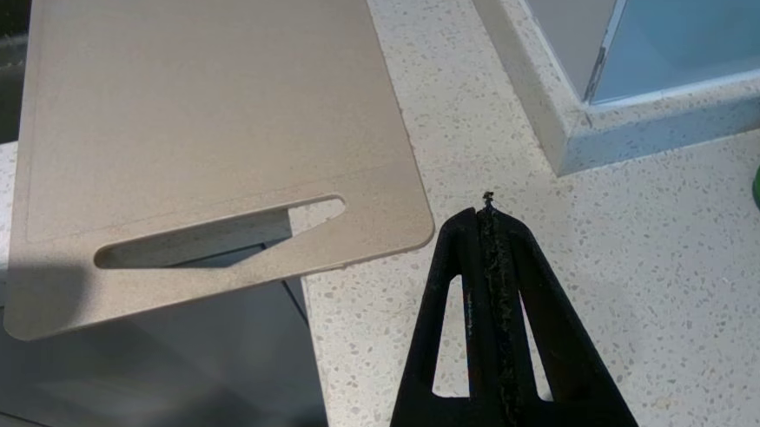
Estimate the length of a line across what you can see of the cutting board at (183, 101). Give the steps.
True span ≈ 25.0 cm
Opposite edges: (19, 140), (381, 55)
Span in pixels = √((381 - 19)² + (140 - 55)²) = 372 px
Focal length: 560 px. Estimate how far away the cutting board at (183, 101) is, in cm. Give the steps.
Distance = focal length × true span / span in pixels = 560 × 25.0 / 372 = 37.6 cm
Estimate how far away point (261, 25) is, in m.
0.418
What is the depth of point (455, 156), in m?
0.361
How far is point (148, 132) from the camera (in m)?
0.375
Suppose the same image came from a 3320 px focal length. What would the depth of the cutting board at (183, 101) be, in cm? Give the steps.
Distance = focal length × true span / span in pixels = 3320 × 25.0 / 372 = 223.1 cm
